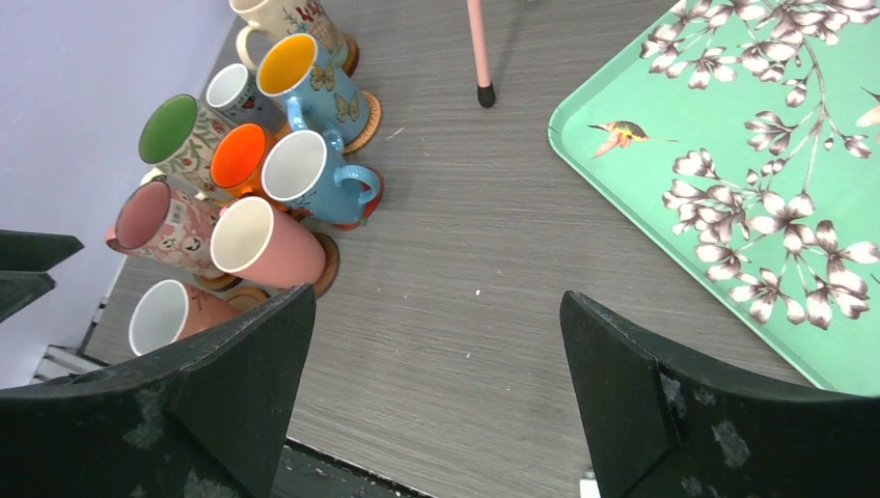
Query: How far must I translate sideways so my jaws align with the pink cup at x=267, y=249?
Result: The TCP must translate sideways to align with the pink cup at x=267, y=249, by 17 centimeters left.
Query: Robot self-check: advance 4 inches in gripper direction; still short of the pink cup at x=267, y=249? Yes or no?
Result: yes
